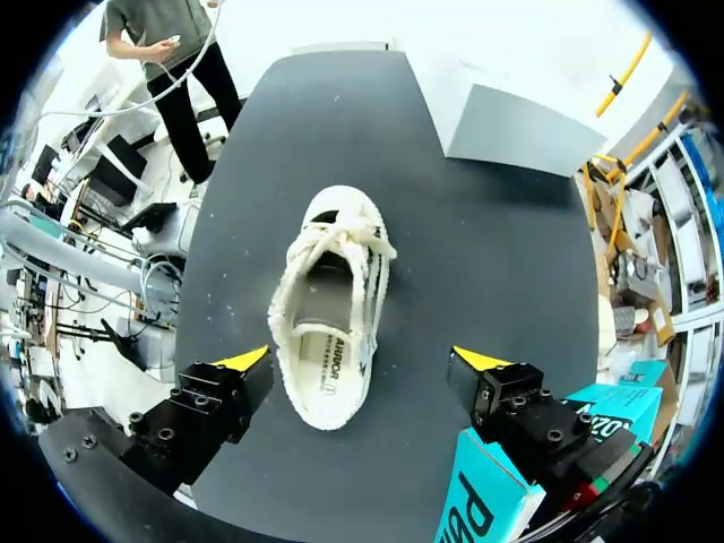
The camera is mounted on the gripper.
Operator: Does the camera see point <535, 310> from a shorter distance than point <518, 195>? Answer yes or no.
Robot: yes
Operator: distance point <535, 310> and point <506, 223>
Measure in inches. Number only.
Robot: 5.1
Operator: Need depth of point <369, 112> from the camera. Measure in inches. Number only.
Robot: 13.6
